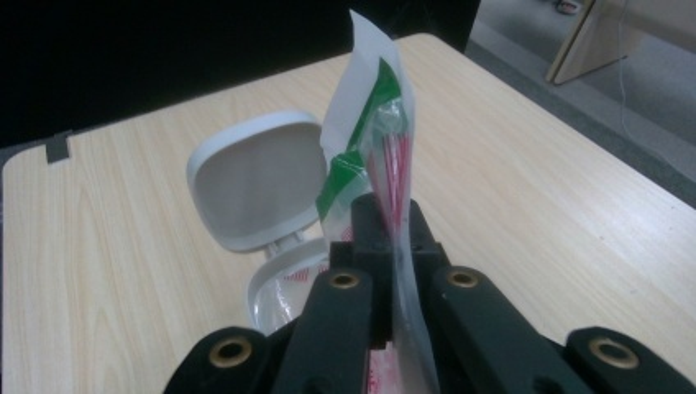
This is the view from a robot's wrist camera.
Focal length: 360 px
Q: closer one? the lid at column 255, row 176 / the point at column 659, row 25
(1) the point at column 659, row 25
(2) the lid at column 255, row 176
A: (2)
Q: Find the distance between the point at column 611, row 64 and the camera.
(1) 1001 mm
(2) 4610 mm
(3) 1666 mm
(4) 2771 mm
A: (3)
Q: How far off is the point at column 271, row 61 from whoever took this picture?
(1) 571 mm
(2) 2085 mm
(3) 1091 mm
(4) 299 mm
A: (3)
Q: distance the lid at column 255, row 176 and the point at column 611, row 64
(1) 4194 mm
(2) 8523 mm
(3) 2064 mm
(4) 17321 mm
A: (3)
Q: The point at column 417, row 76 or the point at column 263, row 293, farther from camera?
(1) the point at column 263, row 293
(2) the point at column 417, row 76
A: (2)
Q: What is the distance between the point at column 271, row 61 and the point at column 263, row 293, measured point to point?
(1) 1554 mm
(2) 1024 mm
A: (2)
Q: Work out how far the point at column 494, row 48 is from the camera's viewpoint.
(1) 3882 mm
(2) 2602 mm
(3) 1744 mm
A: (3)
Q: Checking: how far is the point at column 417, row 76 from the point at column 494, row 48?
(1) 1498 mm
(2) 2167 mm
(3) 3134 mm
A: (1)
